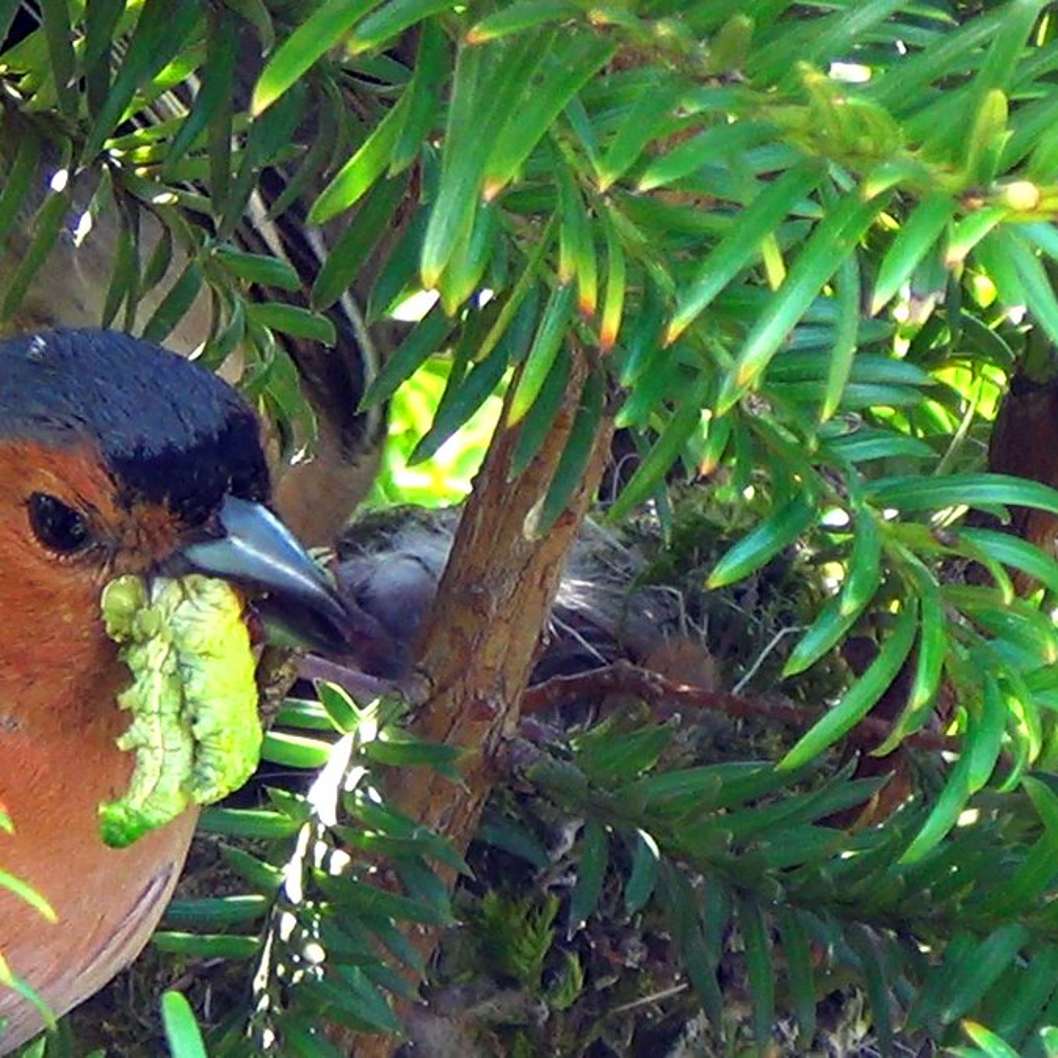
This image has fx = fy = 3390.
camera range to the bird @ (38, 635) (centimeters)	31
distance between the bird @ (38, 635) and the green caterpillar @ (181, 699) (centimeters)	4
